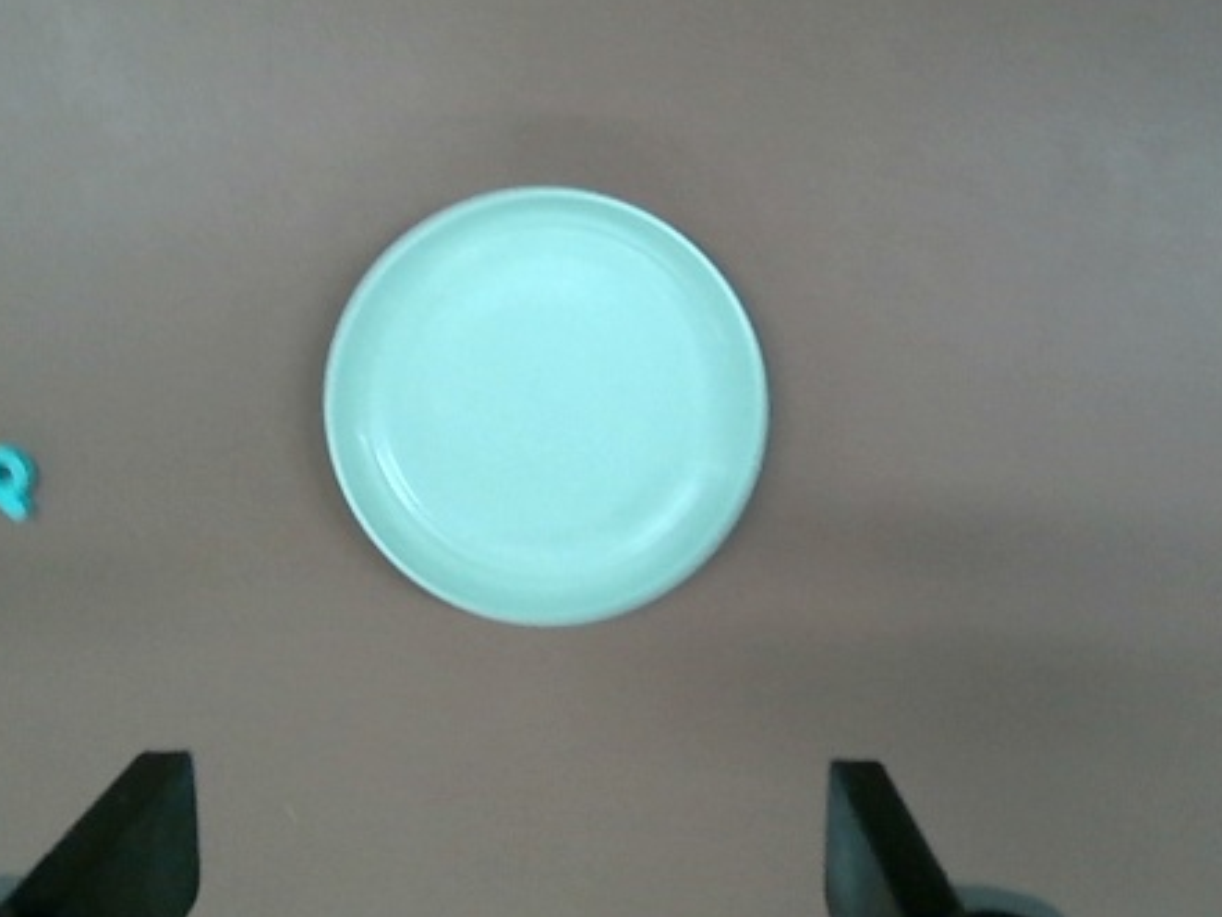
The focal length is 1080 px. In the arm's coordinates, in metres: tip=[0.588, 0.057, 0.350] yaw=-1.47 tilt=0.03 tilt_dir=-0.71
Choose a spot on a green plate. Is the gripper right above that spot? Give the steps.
Green plate: at (544, 405)
Going straight down, the gripper lands at: (544, 450)
Error right in the picture: about 0.000 m
Error up in the picture: about 0.022 m
Picture right, in the arm's axes = (cos(yaw), sin(yaw)) = (cos(-1.47), sin(-1.47)) = (0.101, -0.995)
Picture up, in the arm's axes = (-sin(yaw), cos(yaw)) = (0.995, 0.101)
Move = error right * picture right + error up * picture up = 0.000 * (0.101, -0.995) + 0.022 * (0.995, 0.101) = (0.022, 0.002) m
Goal = tip + move = (0.588, 0.057) + (0.022, 0.002) = (0.610, 0.059) m
Distance to move = sqrt(0.022^2 + 0.002^2) = 0.022 m
Lined up (within 0.02 m)? 0.022 >= 0.02, so no
